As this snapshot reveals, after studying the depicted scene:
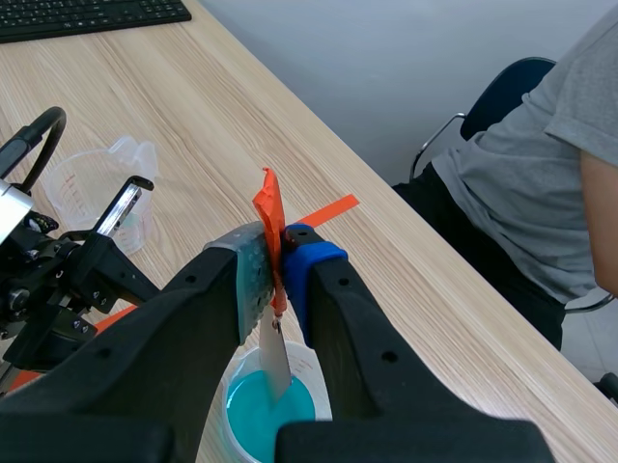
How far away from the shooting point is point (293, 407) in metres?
0.341

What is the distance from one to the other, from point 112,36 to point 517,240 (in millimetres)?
794

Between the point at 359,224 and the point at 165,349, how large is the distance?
0.446 metres

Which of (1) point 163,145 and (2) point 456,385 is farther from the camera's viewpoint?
(1) point 163,145

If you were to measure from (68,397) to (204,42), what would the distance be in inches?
29.02

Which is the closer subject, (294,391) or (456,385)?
(294,391)

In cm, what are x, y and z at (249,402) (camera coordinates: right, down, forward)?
(-5.9, 15.7, 34.0)

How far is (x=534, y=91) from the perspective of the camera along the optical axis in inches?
26.05

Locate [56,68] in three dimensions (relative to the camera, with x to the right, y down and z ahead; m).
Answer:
(-0.386, -0.241, 0.558)

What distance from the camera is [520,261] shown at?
69.4 centimetres

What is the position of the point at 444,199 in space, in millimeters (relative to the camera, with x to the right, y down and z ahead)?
(265, -62, 770)

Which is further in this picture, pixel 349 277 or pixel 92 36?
pixel 92 36

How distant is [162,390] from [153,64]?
0.662m

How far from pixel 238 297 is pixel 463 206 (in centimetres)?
71.3

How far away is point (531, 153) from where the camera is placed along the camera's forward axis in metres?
0.640

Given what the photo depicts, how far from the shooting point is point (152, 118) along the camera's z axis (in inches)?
21.35

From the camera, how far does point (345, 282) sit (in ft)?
0.302

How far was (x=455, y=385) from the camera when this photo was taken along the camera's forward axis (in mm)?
406

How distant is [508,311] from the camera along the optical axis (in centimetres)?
47.7

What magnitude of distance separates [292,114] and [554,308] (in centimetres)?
61.1

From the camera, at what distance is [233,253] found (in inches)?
3.91

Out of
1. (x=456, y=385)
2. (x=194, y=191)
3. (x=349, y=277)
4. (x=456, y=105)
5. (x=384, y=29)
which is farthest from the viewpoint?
(x=456, y=105)

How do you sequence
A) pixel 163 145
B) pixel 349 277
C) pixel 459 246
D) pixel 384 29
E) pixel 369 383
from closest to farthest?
1. pixel 369 383
2. pixel 349 277
3. pixel 163 145
4. pixel 459 246
5. pixel 384 29
